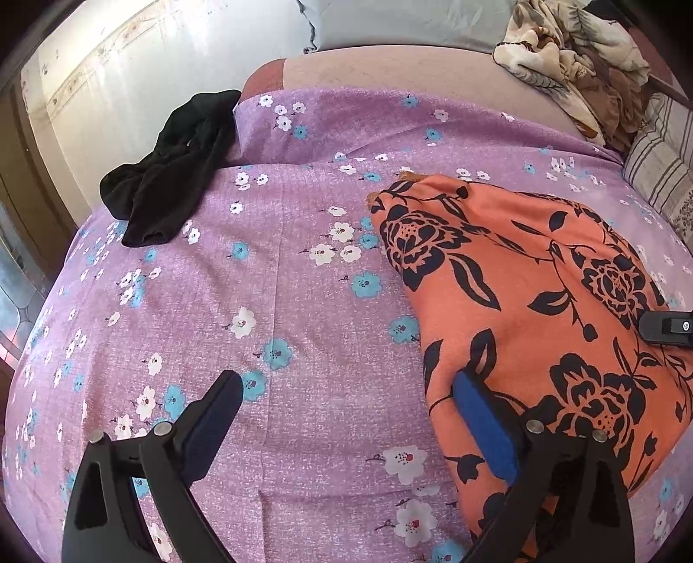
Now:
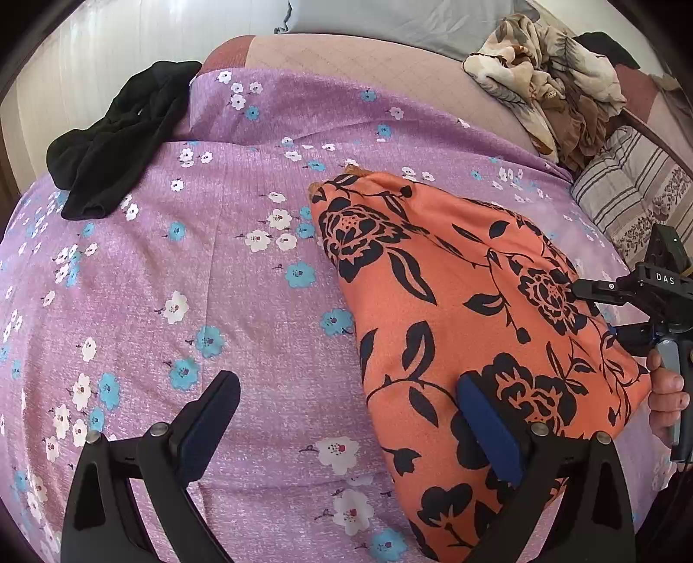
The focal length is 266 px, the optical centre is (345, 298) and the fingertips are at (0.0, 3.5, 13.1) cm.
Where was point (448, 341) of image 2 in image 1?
[512, 346]
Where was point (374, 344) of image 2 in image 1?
[440, 353]
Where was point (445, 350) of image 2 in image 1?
[509, 356]
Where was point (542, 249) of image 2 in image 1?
[603, 236]
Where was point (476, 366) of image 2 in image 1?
[542, 368]
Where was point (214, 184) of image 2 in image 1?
[273, 204]
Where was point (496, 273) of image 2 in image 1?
[559, 267]
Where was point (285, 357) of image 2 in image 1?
[354, 367]
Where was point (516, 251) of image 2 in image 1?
[577, 242]
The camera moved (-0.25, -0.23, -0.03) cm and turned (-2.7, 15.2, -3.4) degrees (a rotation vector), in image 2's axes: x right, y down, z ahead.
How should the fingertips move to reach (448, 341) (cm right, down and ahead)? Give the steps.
In image 1: (512, 346)
Lens distortion: too large to triangulate
Depth ~ 11.5 cm
Right of the camera ~ 4.8 cm
Down from the camera ~ 2.0 cm
Offset = (right, down, depth) - fingertips = (4.8, 2.0, 11.5) - (0.0, 3.5, 13.1) = (4.8, -1.5, -1.6) cm
Would closing now pinch that exact spot? no
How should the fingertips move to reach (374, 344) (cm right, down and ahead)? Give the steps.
In image 1: (440, 353)
Lens distortion: too large to triangulate
Depth ~ 12.1 cm
Right of the camera = (x - centre x) * depth / focal length = (374 - 345) * 12.1 / 266 = 1.3 cm
Down from the camera = (y - centre y) * depth / focal length = (344 - 298) * 12.1 / 266 = 2.1 cm
Offset = (right, down, depth) - fingertips = (1.3, 2.1, 12.1) - (0.0, 3.5, 13.1) = (1.3, -1.4, -1.0) cm
Would closing now pinch that exact spot? maybe
